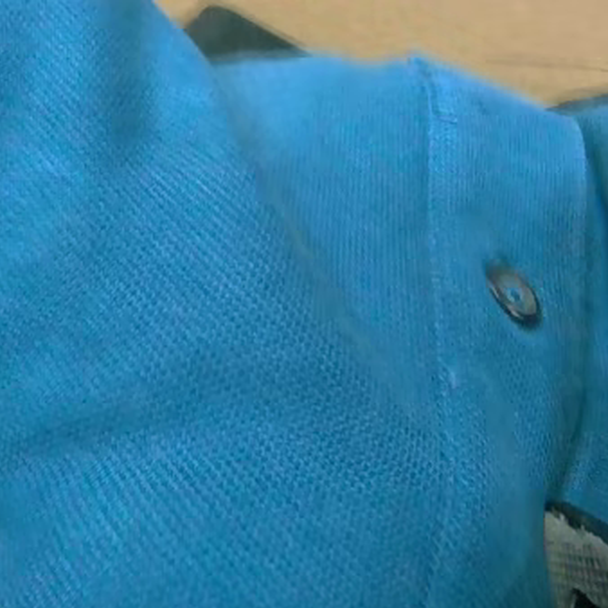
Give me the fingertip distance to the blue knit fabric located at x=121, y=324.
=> approx 41 mm
